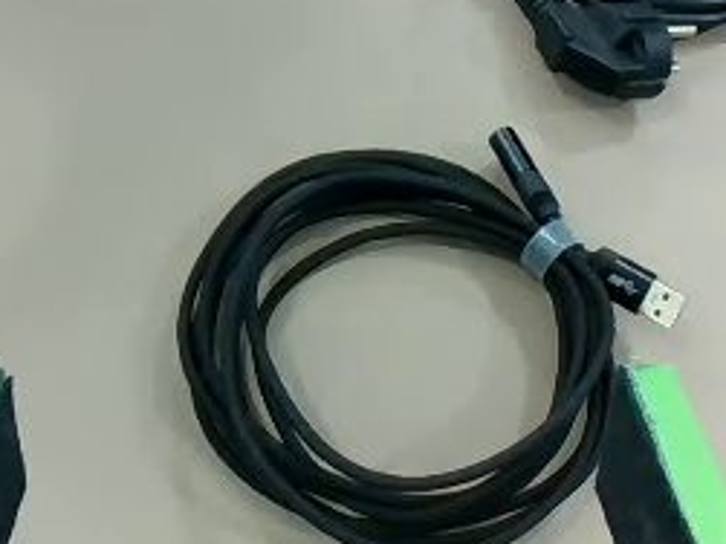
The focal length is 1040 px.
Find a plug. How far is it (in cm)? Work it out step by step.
Pixel: (614, 50)
Edges: (532, 26), (672, 64)
Span in pixels = sqrt((672 - 532)^2 + (64 - 26)^2) = 145 px
True span: about 5.3 cm
Depth = focal length * true span / span in pixels = 1040 * 5.3 / 145 = 38.0 cm
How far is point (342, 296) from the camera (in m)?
0.340
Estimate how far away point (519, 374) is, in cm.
32.7
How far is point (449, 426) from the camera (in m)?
0.319
